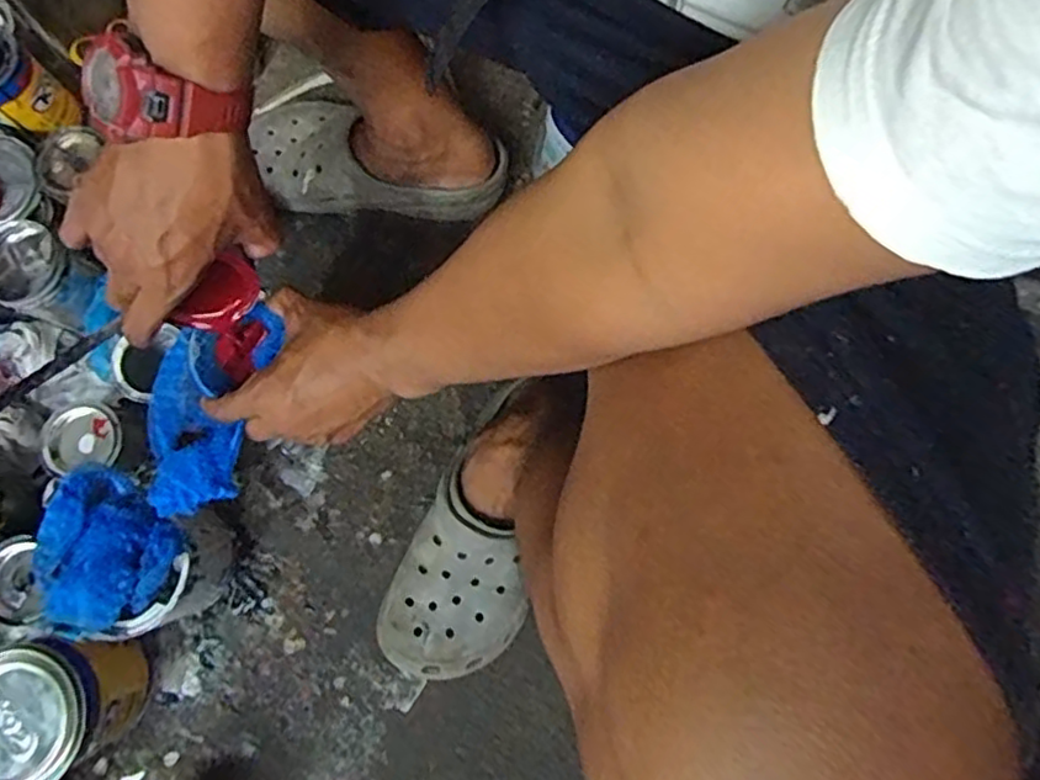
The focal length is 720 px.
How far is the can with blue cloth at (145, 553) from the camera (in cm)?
60.7
